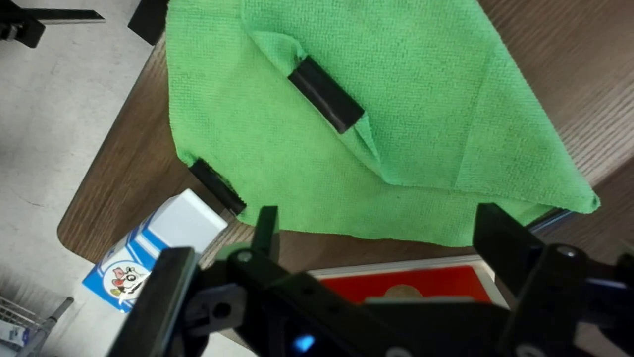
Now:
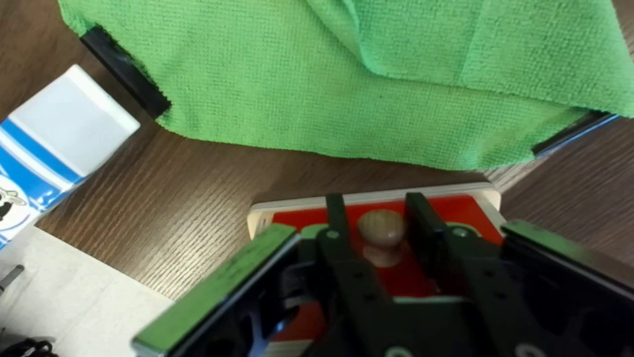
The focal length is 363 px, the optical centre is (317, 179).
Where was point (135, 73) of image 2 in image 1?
[222, 186]
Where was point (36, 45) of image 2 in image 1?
[156, 170]
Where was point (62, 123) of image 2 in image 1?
[179, 228]
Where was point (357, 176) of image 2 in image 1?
[382, 250]
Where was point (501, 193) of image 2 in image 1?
hidden
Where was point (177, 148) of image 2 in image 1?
[248, 233]
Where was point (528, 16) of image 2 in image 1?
[501, 145]
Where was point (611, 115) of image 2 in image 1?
[570, 210]
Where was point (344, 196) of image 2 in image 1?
[373, 265]
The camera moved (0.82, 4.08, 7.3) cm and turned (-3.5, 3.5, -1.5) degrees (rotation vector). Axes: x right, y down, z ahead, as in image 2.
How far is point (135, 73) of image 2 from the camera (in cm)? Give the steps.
Match in image 1: (222, 186)
Lens distortion: small
Corrected for the turn = (222, 186) rotated by (3.5, -3.5, 1.5) degrees = (198, 161)
Disparity in y = 161 - 73 = 88 px
Pixels from centre = 161 - 179 = -18 px
Depth = (focal length × move down - pixels from centre × move ahead) / disparity = (363 × 4.08 - (-18) × 7.3) / 88 = (1481.04 - (-131.4)) / 88 = 1612.44 / 88 = 18.3 cm
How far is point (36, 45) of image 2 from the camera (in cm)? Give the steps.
Match in image 1: (156, 170)
Lens distortion: small
Corrected for the turn = (156, 170) rotated by (3.5, -3.5, 1.5) degrees = (129, 142)
Disparity in y = 142 - 45 = 97 px
Pixels from centre = 142 - 179 = -37 px
Depth = (focal length × move down - pixels from centre × move ahead) / disparity = (363 × 4.08 - (-37) × 7.3) / 97 = (1481.04 - (-270.1)) / 97 = 1751.14 / 97 = 18.1 cm
